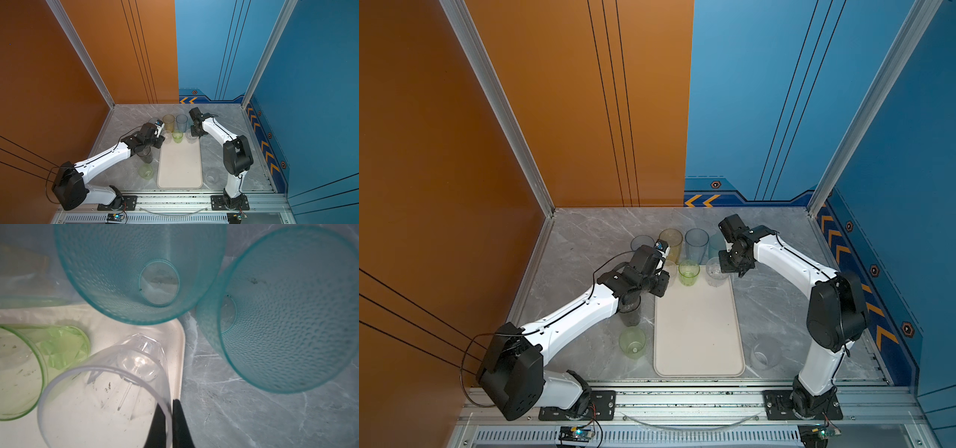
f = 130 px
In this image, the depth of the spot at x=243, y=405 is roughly 20.8 centimetres.
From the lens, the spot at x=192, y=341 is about 18.6 centimetres away.
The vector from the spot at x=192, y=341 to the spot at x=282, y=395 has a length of 15.6 centimetres.
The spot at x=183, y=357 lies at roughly 17.3 centimetres from the camera.
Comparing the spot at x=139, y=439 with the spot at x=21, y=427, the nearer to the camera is the spot at x=139, y=439.
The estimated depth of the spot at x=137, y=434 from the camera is 12.0 centimetres.
